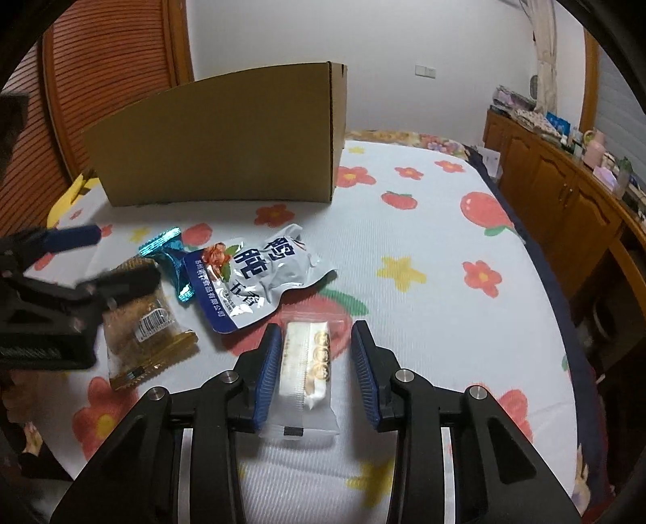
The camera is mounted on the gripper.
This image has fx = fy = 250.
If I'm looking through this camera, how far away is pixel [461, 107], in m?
1.457 m

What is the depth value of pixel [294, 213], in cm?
20.6 cm

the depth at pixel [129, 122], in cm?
15.8 cm

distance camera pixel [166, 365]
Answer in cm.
11.2 cm

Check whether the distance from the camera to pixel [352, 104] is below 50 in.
no

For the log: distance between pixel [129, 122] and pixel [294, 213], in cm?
19.3 cm

